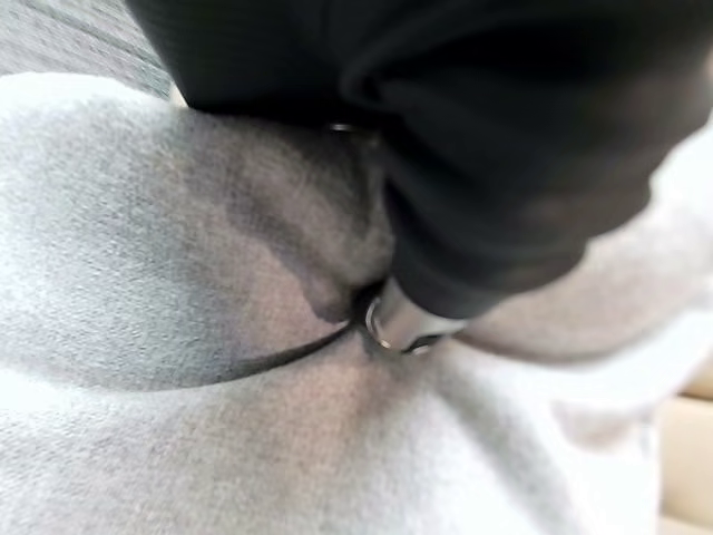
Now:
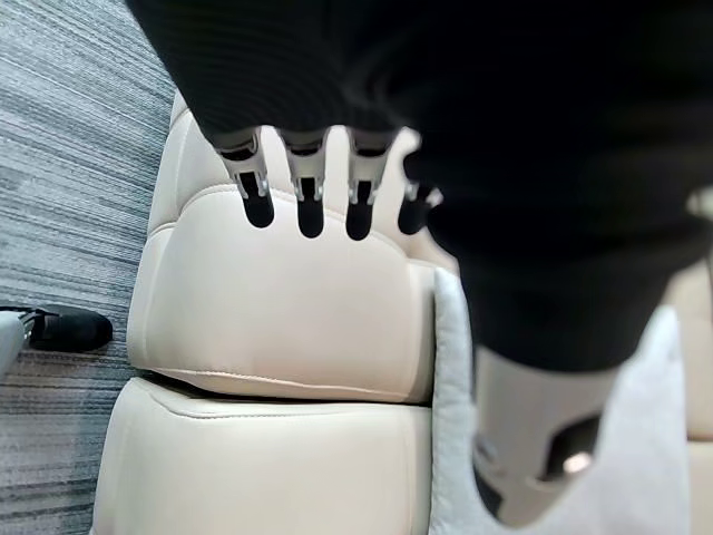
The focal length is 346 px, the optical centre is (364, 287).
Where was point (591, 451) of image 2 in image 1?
on the gripper
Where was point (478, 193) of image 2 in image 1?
on the gripper
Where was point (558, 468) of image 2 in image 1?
on the gripper
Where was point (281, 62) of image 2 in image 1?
on the gripper
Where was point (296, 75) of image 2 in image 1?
on the gripper
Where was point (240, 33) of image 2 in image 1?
on the gripper
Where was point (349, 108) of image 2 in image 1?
on the gripper
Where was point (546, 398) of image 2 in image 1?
moved
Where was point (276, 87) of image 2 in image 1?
on the gripper
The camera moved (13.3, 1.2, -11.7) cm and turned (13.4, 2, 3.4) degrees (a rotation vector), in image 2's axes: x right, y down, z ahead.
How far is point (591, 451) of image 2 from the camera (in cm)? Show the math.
Same point in image 1: it moves with the camera, so can't triangulate
Estimated depth ≈ 7.8 cm
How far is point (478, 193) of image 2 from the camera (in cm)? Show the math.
Same point in image 1: it moves with the camera, so can't triangulate
Estimated depth ≈ 5.4 cm
